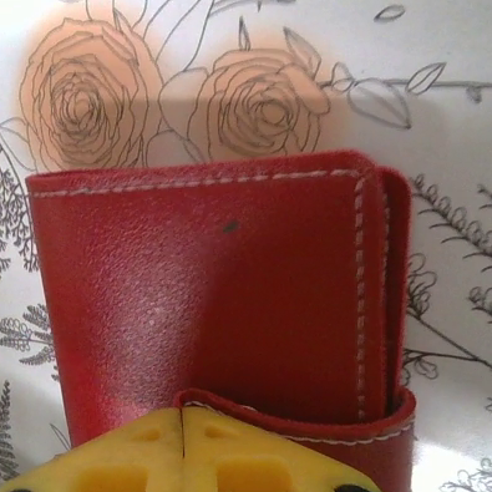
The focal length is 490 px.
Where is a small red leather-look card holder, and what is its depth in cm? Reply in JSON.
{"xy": [236, 289], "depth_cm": 8.7}
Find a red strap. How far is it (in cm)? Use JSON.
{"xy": [379, 449], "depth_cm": 8.2}
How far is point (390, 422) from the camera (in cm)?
8.2
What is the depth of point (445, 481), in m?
0.09
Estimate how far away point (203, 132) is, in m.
0.10
